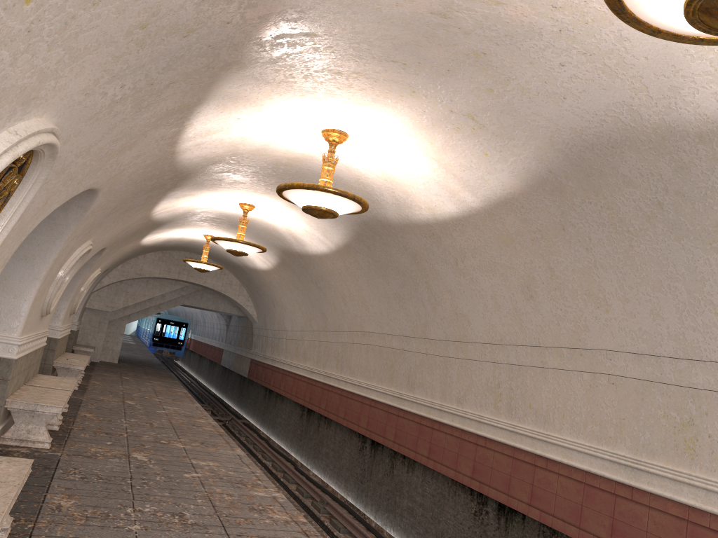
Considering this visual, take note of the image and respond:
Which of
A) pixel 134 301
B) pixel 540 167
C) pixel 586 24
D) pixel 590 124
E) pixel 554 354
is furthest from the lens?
pixel 134 301

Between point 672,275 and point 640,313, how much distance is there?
57 cm

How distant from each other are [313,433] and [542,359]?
8.32m

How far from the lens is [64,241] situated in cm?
707

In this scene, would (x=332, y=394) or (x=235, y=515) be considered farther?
(x=332, y=394)

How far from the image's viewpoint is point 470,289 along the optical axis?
26.5ft

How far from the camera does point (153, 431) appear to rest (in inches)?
380

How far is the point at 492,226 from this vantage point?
6.92 metres

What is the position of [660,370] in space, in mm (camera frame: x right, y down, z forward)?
(2662, 893, 5483)

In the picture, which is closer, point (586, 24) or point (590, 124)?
point (586, 24)

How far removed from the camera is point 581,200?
18.2ft

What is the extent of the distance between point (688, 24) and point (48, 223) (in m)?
6.52

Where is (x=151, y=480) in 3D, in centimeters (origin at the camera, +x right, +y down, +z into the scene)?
(-223, 228, 669)

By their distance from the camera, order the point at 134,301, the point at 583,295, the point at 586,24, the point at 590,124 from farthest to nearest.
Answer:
the point at 134,301 > the point at 583,295 > the point at 590,124 > the point at 586,24

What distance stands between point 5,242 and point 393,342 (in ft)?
23.7

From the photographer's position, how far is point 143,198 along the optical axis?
28.7 feet

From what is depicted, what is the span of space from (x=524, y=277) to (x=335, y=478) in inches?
285

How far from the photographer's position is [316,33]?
432 centimetres

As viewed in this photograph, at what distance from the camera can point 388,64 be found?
4.94 m

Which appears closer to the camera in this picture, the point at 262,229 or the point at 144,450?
the point at 144,450

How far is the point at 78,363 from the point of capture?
13101 mm

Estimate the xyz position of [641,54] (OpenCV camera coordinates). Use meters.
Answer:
(1.80, -1.36, 3.95)

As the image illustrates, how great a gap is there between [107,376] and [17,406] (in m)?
9.85
